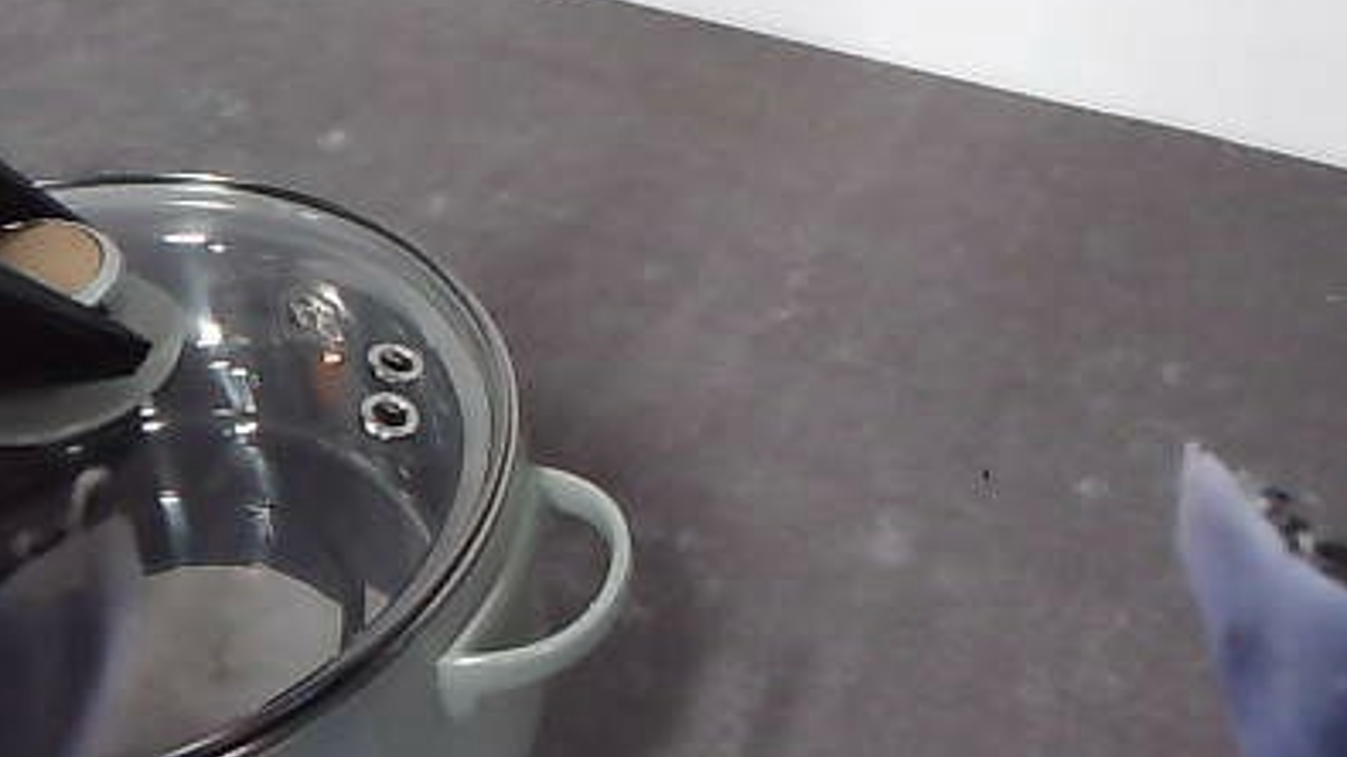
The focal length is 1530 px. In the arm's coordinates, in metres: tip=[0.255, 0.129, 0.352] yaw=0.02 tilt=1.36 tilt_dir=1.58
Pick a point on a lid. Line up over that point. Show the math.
Lid: pixel (308, 444)
Going straight down, the gripper lands: below the image
Offset right in the image ≈ -0.103 m
Offset up in the image ≈ 0.283 m
Image right, in the arm's axes = (cos(yaw), sin(yaw)) = (cos(0.02), sin(0.02)) = (1.000, 0.020)
Image up, in the arm's axes = (-sin(yaw), cos(yaw)) = (-0.020, 1.000)
Move = offset right * image right + offset up * image up = -0.103 * (1.000, 0.020) + 0.283 * (-0.020, 1.000) = (-0.109, 0.281) m
Target = tip + move = (0.255, 0.129) + (-0.109, 0.281) = (0.146, 0.410) m
Distance to move = sqrt((-0.109)^2 + 0.281^2) = 0.301 m
Lined up before moving (within 0.02 m)? 0.301 >= 0.02, so no
